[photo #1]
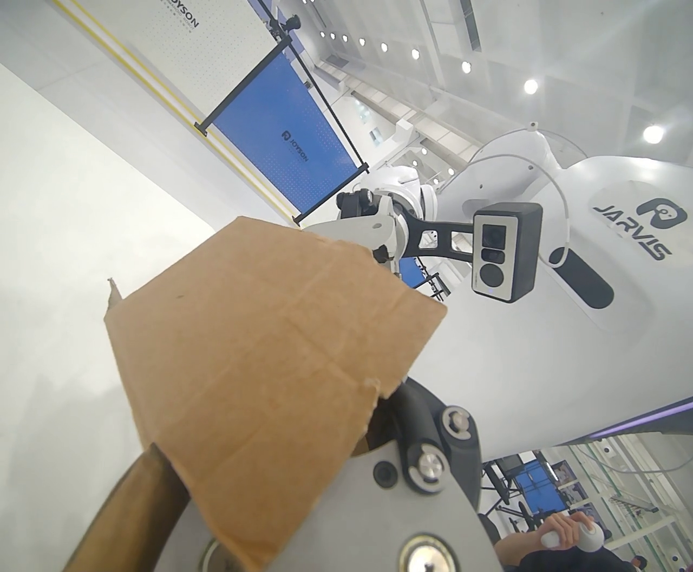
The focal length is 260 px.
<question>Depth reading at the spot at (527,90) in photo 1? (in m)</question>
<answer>The depth is 3.67m.</answer>
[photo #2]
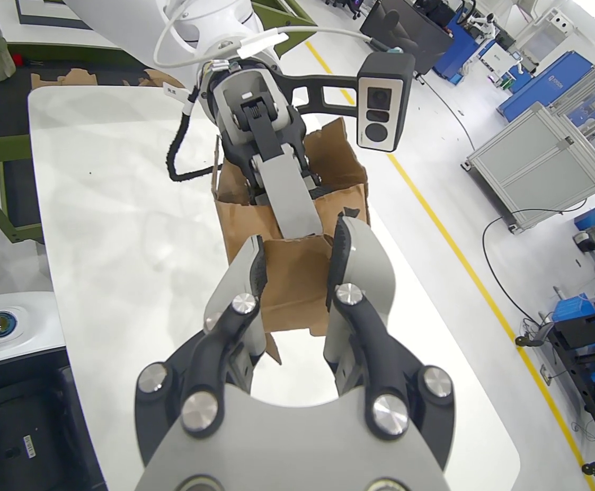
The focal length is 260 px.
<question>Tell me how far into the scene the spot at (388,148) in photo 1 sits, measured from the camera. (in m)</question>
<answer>Around 5.68m.</answer>
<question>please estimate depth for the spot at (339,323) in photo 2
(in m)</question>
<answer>About 0.08m.</answer>
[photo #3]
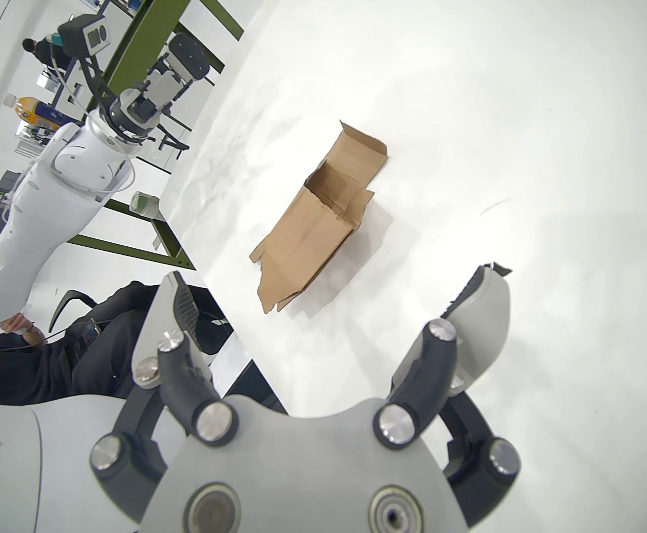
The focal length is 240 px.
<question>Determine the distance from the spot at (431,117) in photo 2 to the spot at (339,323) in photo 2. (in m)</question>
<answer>Looks like 3.93m.</answer>
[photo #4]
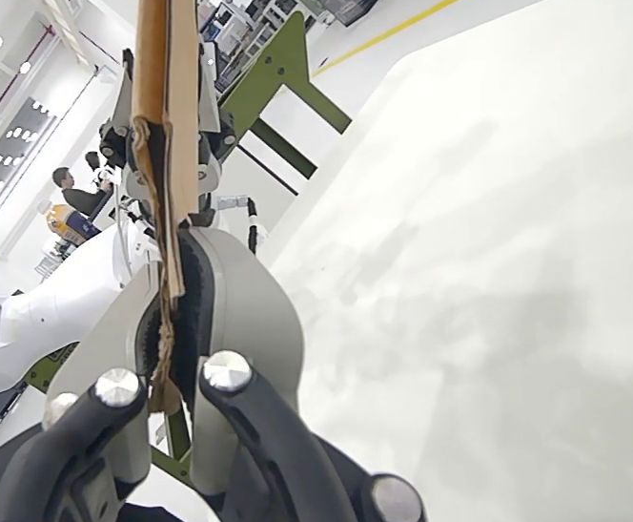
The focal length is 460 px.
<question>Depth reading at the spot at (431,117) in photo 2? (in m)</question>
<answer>That's 3.18m.</answer>
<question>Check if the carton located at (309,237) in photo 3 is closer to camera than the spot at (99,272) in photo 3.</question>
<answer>yes</answer>
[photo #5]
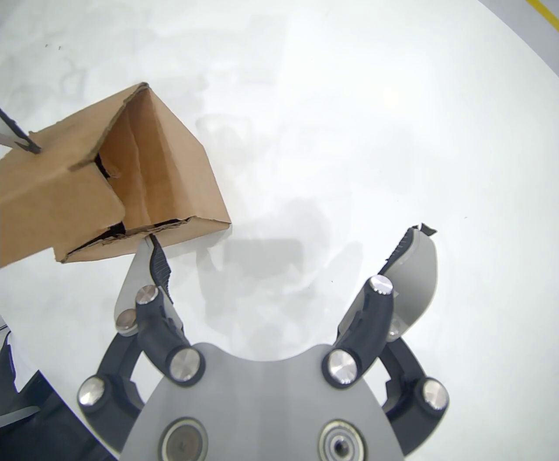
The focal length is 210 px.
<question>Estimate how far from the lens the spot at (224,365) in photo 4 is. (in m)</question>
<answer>Roughly 0.08m from the viewpoint.</answer>
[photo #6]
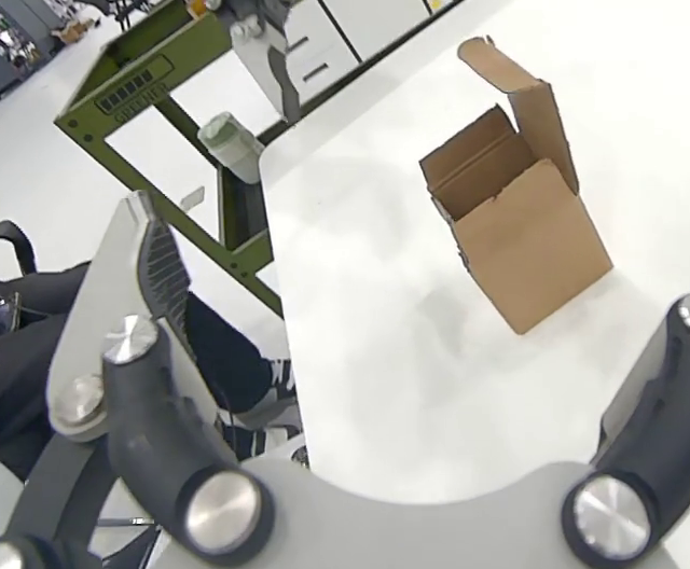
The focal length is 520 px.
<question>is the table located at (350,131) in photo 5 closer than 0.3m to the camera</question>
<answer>yes</answer>
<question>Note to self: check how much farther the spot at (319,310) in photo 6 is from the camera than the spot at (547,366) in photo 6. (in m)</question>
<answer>The spot at (319,310) in photo 6 is farther by 0.16m.</answer>
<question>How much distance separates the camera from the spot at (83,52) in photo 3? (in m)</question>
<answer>0.26m, roughly.</answer>
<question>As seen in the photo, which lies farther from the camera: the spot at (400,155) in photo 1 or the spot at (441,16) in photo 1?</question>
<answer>The spot at (400,155) in photo 1, by depth.</answer>
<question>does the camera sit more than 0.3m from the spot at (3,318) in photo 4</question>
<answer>yes</answer>
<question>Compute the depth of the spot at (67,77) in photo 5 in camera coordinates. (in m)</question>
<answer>Around 0.20m.</answer>
